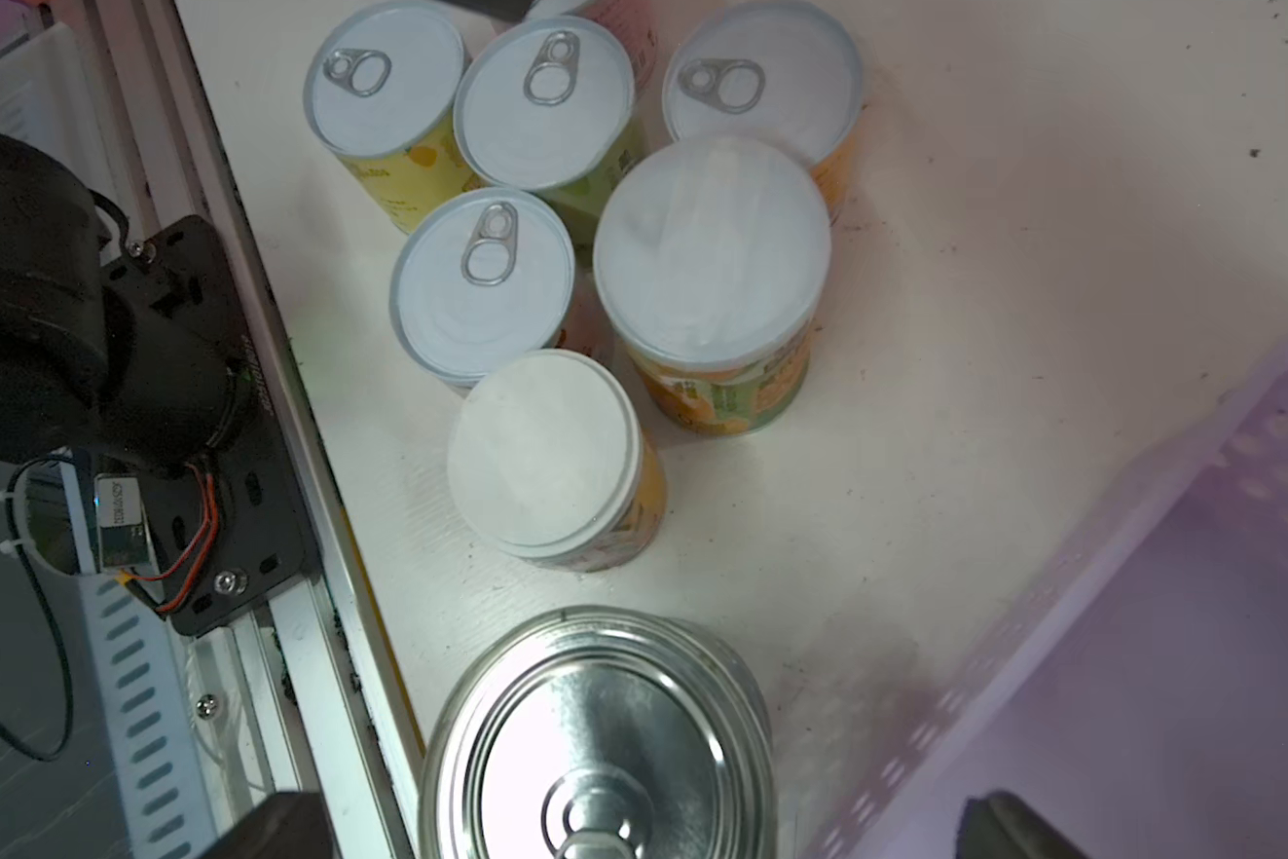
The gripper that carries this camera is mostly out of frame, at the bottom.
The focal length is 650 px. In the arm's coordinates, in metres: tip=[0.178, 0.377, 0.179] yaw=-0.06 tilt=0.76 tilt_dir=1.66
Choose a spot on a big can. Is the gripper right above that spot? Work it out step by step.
Big can: at (599, 819)
Going straight down, the gripper lands at: (697, 764)
Error right in the image ≈ -0.024 m
Error up in the image ≈ -0.012 m
Image right, in the arm's axes = (cos(yaw), sin(yaw)) = (cos(-0.06), sin(-0.06)) = (0.998, -0.060)
Image up, in the arm's axes = (-sin(yaw), cos(yaw)) = (0.060, 0.998)
Move = error right × image right + error up × image up = -0.024 × (0.998, -0.060) + (-0.012) × (0.060, 0.998) = (-0.025, -0.011) m
Goal = tip + move = (0.178, 0.377) + (-0.025, -0.011) = (0.153, 0.366) m
Length of the move = √((-0.025)² + (-0.011)²) = 0.027 m
Lined up (within 0.02 m)? 0.027 ≥ 0.02, so no
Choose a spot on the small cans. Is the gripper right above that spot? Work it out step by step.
Small cans: at (543, 105)
Going straight down, the gripper lands at: (697, 764)
Error right in the image ≈ -0.061 m
Error up in the image ≈ 0.222 m
Image right, in the arm's axes = (cos(yaw), sin(yaw)) = (cos(-0.06), sin(-0.06)) = (0.998, -0.060)
Image up, in the arm's axes = (-sin(yaw), cos(yaw)) = (0.060, 0.998)
Move = error right × image right + error up × image up = -0.061 × (0.998, -0.060) + 0.222 × (0.060, 0.998) = (-0.048, 0.225) m
Goal = tip + move = (0.178, 0.377) + (-0.048, 0.225) = (0.130, 0.602) m
Length of the move = √((-0.048)² + 0.225²) = 0.230 m
Lined up (within 0.02 m)? 0.230 ≥ 0.02, so no
